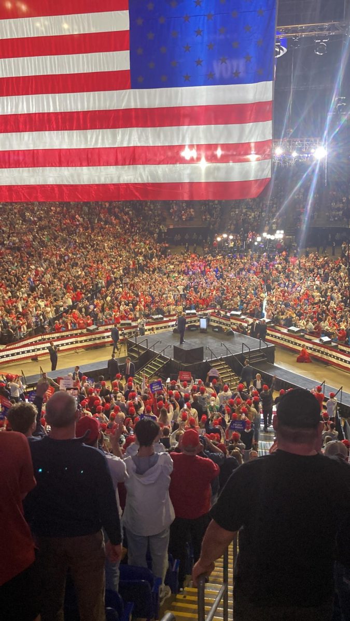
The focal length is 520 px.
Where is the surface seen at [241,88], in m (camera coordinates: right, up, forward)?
(1.00, 3.35, 7.87)

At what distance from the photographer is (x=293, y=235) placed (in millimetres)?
40531

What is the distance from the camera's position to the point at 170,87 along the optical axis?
8.08m

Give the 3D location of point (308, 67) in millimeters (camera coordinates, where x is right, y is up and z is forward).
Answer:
(8950, 16321, 34906)

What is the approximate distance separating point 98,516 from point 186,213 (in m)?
39.6

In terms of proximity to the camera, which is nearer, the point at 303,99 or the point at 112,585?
the point at 112,585

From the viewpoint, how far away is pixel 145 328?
983 inches

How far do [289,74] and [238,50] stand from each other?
104ft

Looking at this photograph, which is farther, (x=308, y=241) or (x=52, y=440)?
(x=308, y=241)

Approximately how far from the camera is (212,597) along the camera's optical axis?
4477mm

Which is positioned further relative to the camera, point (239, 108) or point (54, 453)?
point (239, 108)

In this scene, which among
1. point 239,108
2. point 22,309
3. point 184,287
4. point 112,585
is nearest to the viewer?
point 112,585

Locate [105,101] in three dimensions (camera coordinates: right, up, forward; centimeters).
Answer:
(-109, 330, 822)

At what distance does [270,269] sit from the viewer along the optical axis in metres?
31.4

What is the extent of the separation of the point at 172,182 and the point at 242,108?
1.54m

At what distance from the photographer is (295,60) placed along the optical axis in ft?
114

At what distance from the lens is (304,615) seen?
86.9 inches

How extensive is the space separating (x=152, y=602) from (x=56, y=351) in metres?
19.9

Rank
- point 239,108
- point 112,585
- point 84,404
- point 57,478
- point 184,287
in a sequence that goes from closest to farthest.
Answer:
point 57,478
point 112,585
point 239,108
point 84,404
point 184,287

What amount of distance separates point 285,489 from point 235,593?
21.5 inches

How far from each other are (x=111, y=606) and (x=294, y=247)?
3766cm

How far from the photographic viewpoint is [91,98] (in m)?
8.22

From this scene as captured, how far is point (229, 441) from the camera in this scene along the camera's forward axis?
31.1 ft
